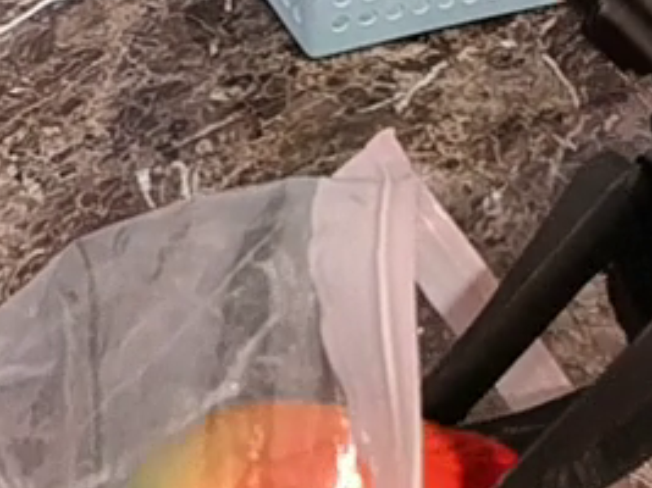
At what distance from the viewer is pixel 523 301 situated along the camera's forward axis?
0.512 feet

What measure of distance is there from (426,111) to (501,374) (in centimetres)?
24.7

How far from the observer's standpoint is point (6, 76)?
401 millimetres

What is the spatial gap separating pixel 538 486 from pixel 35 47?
374 millimetres

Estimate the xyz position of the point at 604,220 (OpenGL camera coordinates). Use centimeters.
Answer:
(5.3, 0.5, -15.4)

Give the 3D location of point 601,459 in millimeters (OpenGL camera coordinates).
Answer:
(42, -33, -120)

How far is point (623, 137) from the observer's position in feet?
1.26

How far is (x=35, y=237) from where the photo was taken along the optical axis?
334mm

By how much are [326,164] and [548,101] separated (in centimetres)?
11.9

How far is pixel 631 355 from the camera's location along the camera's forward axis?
0.12 meters

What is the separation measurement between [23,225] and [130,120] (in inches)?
2.93

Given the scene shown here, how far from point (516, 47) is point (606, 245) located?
0.958 feet

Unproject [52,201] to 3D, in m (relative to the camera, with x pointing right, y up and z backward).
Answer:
(-0.117, 0.019, -0.347)

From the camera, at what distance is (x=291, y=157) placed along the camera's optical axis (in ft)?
1.21

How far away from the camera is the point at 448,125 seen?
0.38m

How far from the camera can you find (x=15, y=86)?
1.296 feet

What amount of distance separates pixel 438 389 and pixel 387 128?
23.5cm

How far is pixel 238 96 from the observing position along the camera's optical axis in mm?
392
